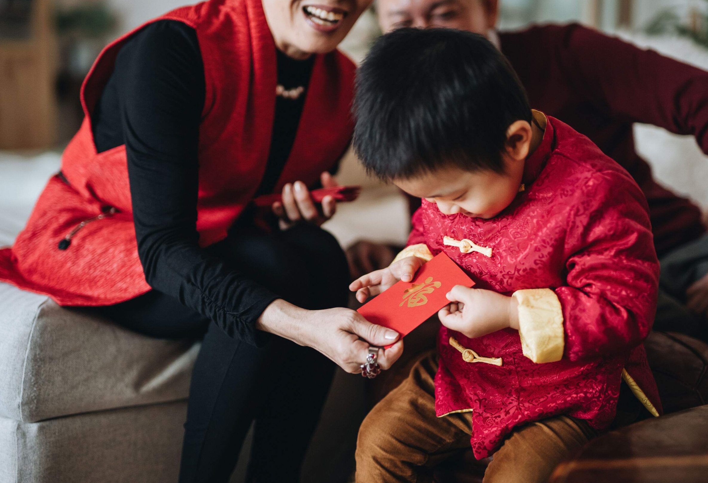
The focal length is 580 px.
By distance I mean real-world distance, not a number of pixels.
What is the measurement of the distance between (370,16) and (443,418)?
7.43 ft

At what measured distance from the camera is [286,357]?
1.00 meters

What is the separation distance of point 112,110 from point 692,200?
149 cm

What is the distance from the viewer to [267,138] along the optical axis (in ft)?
3.29

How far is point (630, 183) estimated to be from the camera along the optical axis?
0.68 meters

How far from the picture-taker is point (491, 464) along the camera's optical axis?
72 cm

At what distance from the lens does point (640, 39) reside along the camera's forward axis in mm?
1759

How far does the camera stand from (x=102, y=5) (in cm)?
410

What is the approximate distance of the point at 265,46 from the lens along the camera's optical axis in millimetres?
975

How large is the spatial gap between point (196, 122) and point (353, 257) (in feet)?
1.66

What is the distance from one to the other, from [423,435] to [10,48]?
399 centimetres

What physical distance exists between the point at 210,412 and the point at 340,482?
56cm

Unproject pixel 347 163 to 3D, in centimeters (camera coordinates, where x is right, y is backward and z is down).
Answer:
(-2, -218, -29)

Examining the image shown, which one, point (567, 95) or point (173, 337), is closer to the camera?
point (173, 337)

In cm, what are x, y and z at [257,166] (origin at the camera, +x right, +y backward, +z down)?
(-17, -100, -13)

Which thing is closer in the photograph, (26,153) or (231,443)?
(231,443)

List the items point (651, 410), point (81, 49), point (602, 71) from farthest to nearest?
1. point (81, 49)
2. point (602, 71)
3. point (651, 410)

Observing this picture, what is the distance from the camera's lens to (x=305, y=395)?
1016 millimetres

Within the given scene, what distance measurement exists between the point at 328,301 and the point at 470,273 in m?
0.33

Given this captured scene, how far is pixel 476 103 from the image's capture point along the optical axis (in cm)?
60

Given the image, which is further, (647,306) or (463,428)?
(463,428)

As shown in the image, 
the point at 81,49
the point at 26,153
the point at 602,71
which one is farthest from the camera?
the point at 81,49

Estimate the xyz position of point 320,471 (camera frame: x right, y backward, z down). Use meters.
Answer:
(-0.07, -1.30, 0.51)
